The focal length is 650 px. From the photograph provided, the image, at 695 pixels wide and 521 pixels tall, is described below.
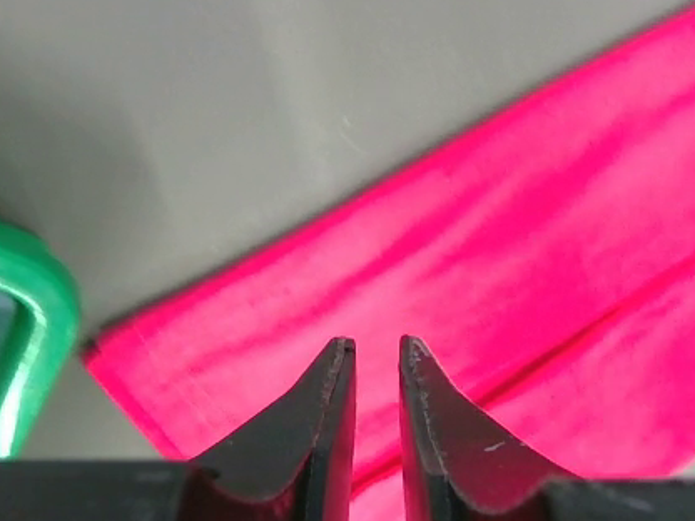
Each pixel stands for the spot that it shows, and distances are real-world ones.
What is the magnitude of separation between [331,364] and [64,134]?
0.471 ft

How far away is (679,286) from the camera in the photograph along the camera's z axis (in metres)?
0.30

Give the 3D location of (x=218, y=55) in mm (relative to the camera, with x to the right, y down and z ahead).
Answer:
(-43, -68, 220)

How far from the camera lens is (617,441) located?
32.6cm

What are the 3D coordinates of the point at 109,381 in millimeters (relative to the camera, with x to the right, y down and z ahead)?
(-89, 45, 245)

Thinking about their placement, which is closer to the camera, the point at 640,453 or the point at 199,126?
the point at 199,126

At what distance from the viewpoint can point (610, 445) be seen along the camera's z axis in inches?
12.81

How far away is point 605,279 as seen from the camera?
0.29 m

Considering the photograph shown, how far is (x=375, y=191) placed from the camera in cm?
24.8

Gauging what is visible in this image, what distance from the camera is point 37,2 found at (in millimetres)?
203

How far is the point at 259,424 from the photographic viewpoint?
9.3cm

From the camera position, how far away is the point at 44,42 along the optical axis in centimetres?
20.6

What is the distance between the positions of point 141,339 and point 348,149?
104 millimetres

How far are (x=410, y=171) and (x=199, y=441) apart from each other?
137 millimetres

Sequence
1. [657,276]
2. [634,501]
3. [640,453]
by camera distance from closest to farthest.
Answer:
[634,501] < [657,276] < [640,453]

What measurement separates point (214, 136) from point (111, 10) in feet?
0.16

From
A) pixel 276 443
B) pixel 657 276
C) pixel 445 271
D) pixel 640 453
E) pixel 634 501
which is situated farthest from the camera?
pixel 640 453

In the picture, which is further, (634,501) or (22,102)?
(22,102)

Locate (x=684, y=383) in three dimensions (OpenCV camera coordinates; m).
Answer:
(0.172, 0.063, 0.325)

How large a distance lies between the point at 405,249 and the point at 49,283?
0.439 feet

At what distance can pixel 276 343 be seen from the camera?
259 mm

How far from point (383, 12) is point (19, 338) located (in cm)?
15.8

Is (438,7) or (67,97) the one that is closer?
(67,97)
